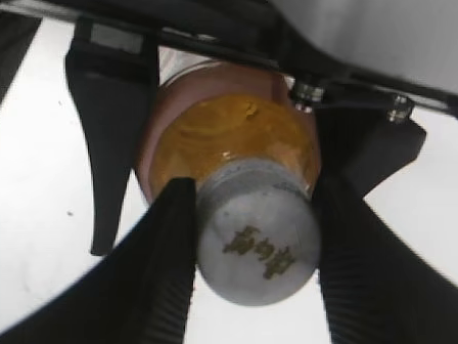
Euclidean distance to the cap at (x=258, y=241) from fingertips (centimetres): 1.5
